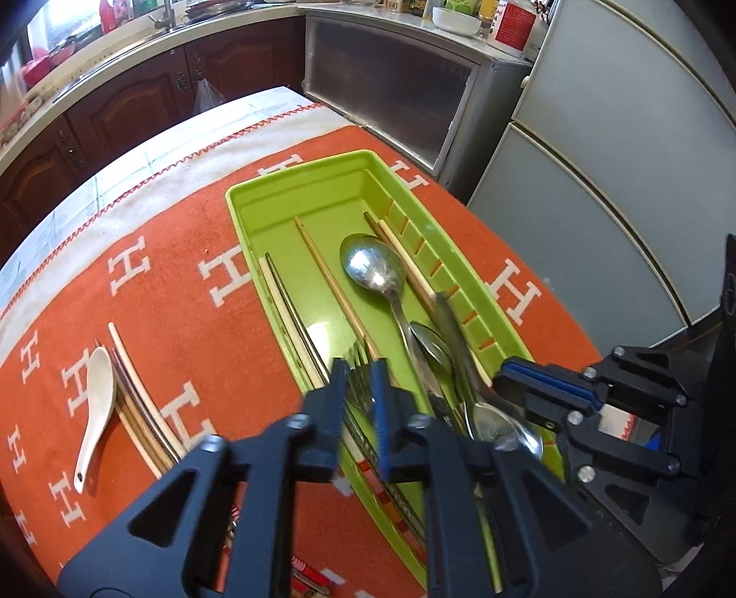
Give the depth of point column 369, row 275 relative to the camera.
Answer:
Somewhere near 21 cm.
Point column 219, row 102 vs point column 557, row 321: is the first one farther from the camera?
Answer:
Yes
How far is point column 451, row 185 from me, looking through this camera?
Answer:
It's 73 cm away.
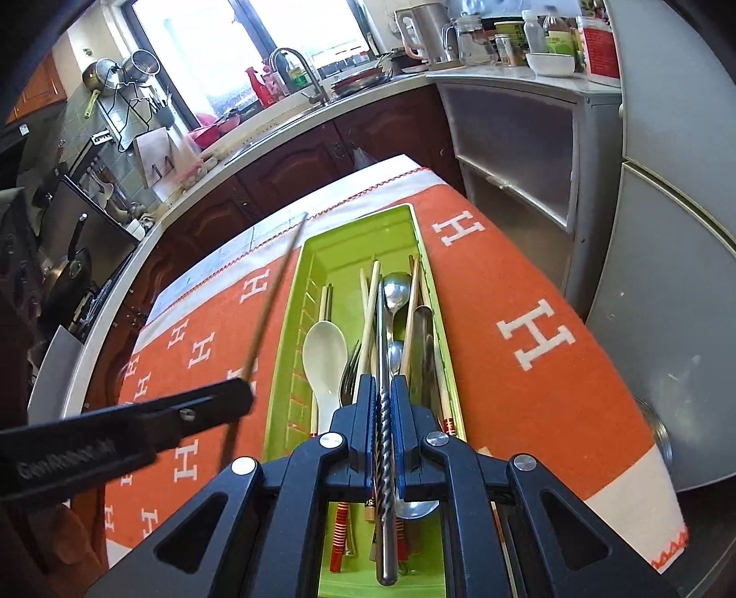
Give the depth of point column 526, row 450 relative to the camera.
Answer:
Somewhere near 16 cm.
Point column 618, row 285 vs point column 311, row 361: is the first one farther from the camera?
Answer:
Yes
How far is point column 583, row 160 from me, looking through this camera?
Answer:
It's 42 cm away.
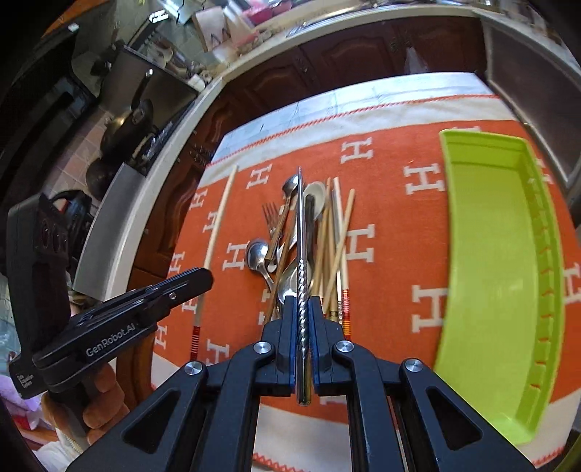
Give the depth of point column 296, row 130 relative to the camera.
Answer:
Somewhere near 47 cm.
Point column 344, row 379 vs point column 177, row 352: is the first one farther from the camera?
Answer:
No
How far is point column 238, row 241 from me, looking through this camera?
Answer:
It's 40 cm away.
